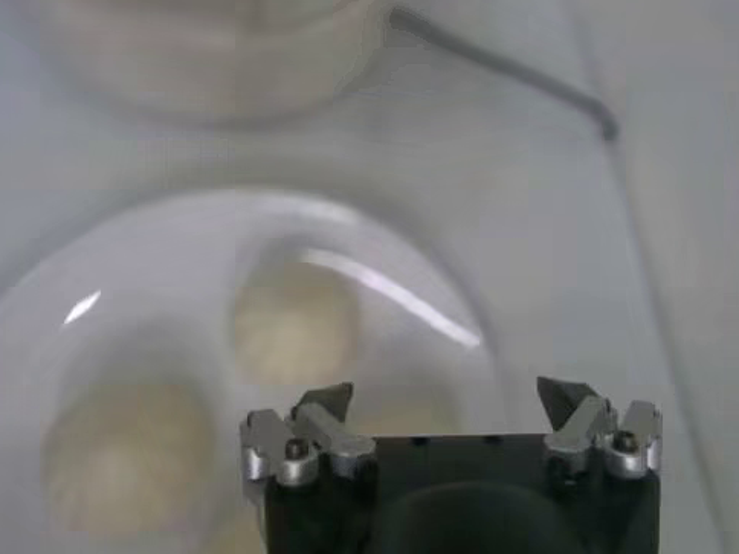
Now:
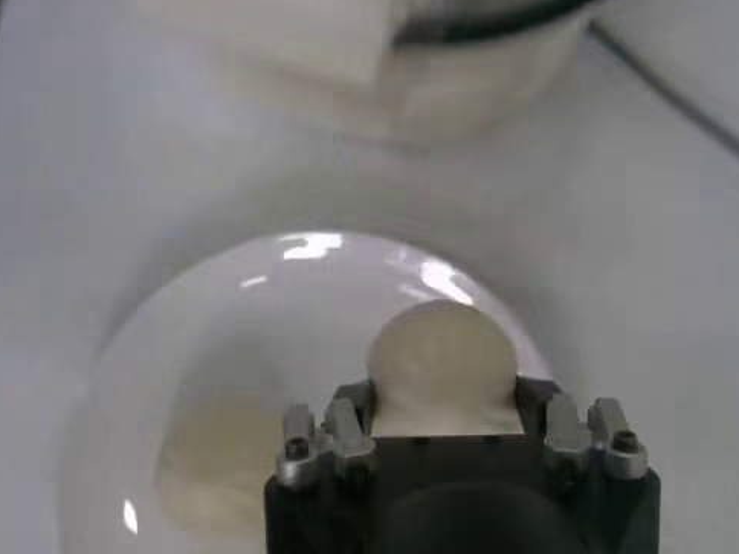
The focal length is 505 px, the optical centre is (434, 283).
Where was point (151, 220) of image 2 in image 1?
[1, 228]
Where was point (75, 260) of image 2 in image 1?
out of view
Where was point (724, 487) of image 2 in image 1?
[622, 349]
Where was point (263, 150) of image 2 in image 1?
[118, 147]
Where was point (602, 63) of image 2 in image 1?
[412, 43]
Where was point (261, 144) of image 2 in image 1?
[115, 142]
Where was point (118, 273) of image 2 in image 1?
out of view
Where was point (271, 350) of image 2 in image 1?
[163, 323]
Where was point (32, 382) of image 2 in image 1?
out of view
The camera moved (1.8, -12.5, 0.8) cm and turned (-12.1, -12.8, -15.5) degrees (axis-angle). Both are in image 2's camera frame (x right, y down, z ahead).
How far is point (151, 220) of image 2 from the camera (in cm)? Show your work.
Same point in image 1: (1, 228)
Lens distortion: small
With the camera's turn undone = (1, 228) rotated by (12.1, 12.8, 15.5) degrees = (187, 40)
Disparity in y = 40 - 220 = -180 px
Pixels from centre = 40 - 283 = -243 px
Depth = (focal length * move down - pixels from centre * move ahead) / disparity = (505 * (-12.5) - (-243) * 0.8) / (-180) = (-6312.5 - (-194.4)) / (-180) = -6118.1 / (-180) = 34.0 cm
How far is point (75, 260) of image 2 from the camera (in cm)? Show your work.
Same point in image 1: out of view, so can't triangulate
Depth ~ 33.0 cm
